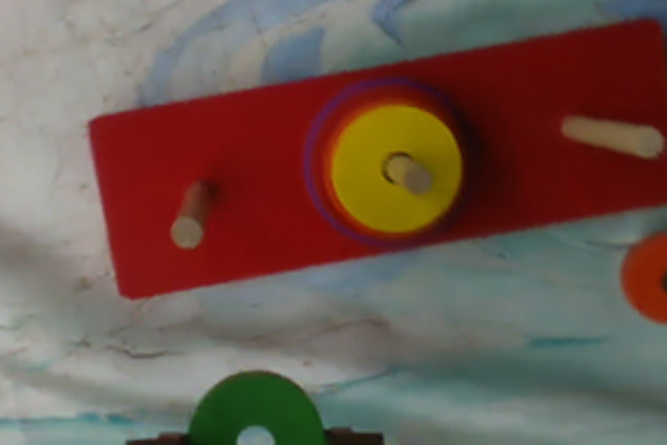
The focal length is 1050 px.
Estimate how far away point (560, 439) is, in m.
0.34
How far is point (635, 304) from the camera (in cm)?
33.9
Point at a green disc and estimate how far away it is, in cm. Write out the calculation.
Position in the image: (257, 401)
Edges: (189, 433), (322, 429)
Span in the image = √((322 - 189)² + (433 - 429)²) = 133 px
True span ≈ 2.1 cm
Distance from the camera = focal length · true span / span in the image = 1050 · 2.1 / 133 = 16.6 cm
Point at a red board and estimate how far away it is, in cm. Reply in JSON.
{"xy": [227, 138], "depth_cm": 32.6}
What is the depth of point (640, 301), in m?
0.34
